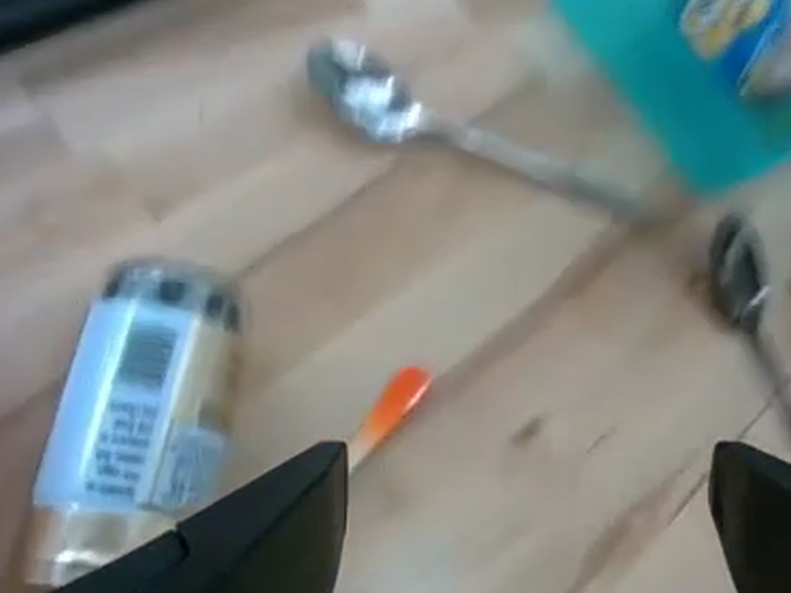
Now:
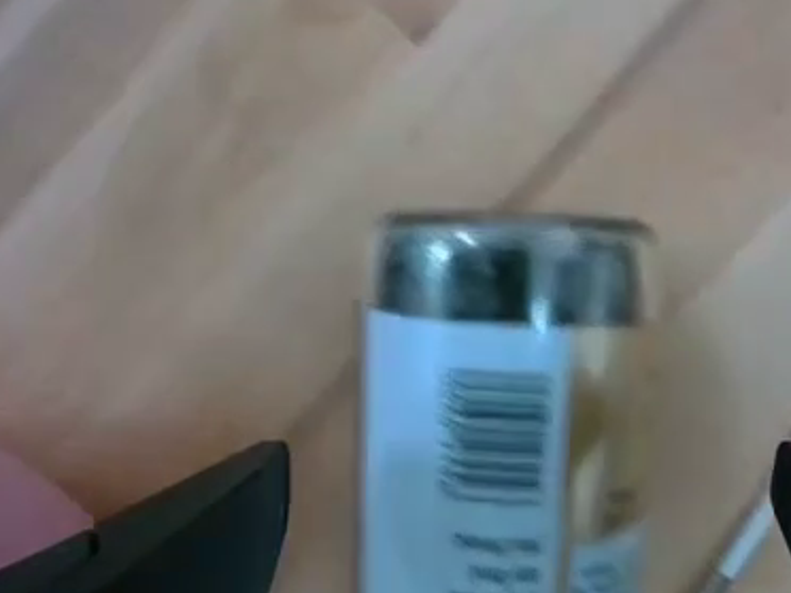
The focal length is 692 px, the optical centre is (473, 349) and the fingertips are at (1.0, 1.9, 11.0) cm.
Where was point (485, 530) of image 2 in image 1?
[127, 398]
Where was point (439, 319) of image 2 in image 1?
[132, 298]
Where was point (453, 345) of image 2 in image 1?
[137, 309]
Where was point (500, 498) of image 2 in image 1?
[139, 382]
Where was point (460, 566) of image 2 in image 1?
[109, 420]
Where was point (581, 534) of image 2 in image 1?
[182, 416]
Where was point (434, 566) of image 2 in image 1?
[95, 421]
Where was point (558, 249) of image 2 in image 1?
[199, 284]
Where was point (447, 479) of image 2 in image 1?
[114, 372]
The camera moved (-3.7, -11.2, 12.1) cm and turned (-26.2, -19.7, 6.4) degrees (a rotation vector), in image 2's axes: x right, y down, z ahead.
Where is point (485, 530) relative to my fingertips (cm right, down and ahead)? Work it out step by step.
Same point in image 1: (127, 398)
Lens distortion: small
Corrected for the turn = (127, 398) rotated by (26.2, 19.7, -6.4) degrees = (370, 102)
Disparity in y = 102 - 530 = -428 px
Pixels from centre = 102 - 349 = -247 px
Depth = (focal length × move down - pixels from centre × move ahead) / disparity = (692 × (-11.2) - (-247) × 12.1) / (-428) = (-7750.4 - (-2988.7)) / (-428) = -4761.7 / (-428) = 11.1 cm
Right of the camera = (x - centre x) × depth / focal length = (485 - 473) × 11.1 / 692 = 0.2 cm
Down from the camera = (y - centre y) × depth / focal length = (530 - 349) × 11.1 / 692 = 2.9 cm
From the fingertips = (right, down, depth) - fingertips = (0.2, 2.9, 11.1) - (1.0, 1.9, 11.0) = (-0.8, 1.0, 0.1) cm
Between the fingers? yes
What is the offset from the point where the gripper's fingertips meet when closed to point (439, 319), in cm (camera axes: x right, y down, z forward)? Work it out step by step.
Same point in image 1: (132, 298)
Lens distortion: small
Corrected for the turn = (132, 298) rotated by (26.2, 19.7, -6.4) degrees = (350, -4)
Disparity in y = -4 - 319 = -323 px
Pixels from centre = -4 - 349 = -353 px
Depth = (focal length × move down - pixels from centre × move ahead) / disparity = (692 × (-11.2) - (-353) × 12.1) / (-323) = (-7750.4 - (-4271.3)) / (-323) = -3479.1 / (-323) = 10.8 cm
Right of the camera = (x - centre x) × depth / focal length = (439 - 473) × 10.8 / 692 = -0.5 cm
Down from the camera = (y - centre y) × depth / focal length = (319 - 349) × 10.8 / 692 = -0.5 cm
From the fingertips = (right, down, depth) - fingertips = (-0.5, -0.5, 10.8) - (1.0, 1.9, 11.0) = (-1.5, -2.4, -0.2) cm
Between the fingers? no
